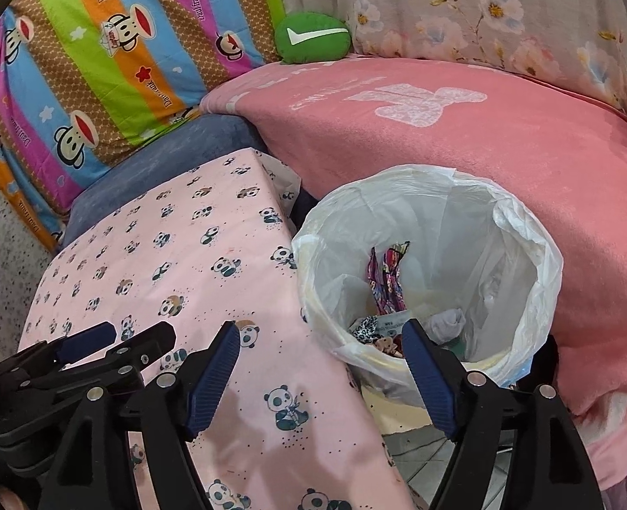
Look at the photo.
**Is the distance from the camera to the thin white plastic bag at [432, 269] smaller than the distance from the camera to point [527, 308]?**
No.

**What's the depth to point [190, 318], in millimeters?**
Around 245 millimeters.

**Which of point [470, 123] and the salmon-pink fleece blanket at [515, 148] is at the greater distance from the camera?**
Probably point [470, 123].

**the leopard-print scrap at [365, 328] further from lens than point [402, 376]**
Yes.

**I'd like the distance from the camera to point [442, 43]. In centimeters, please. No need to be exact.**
Point [442, 43] sits about 65 centimeters away.

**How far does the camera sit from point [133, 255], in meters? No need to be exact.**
Its depth is about 0.35 meters.

